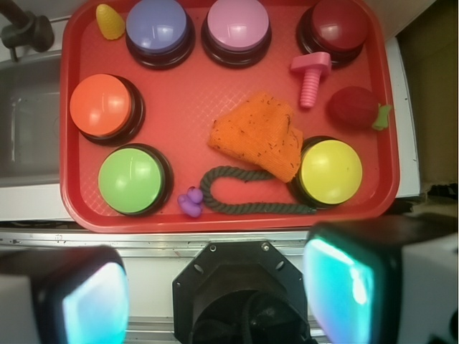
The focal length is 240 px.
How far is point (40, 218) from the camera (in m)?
0.280
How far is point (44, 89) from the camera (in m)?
0.291
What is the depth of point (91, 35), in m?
0.293
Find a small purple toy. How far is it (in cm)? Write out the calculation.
Pixel: (190, 203)
Opposite edges: (183, 211), (201, 193)
Span in the image = sqrt((201 - 183)**2 + (211 - 193)**2) = 25 px
Actual span ~ 2.8 cm
Depth = focal length * actual span / span in the image = 240 * 2.8 / 25 = 26.9 cm
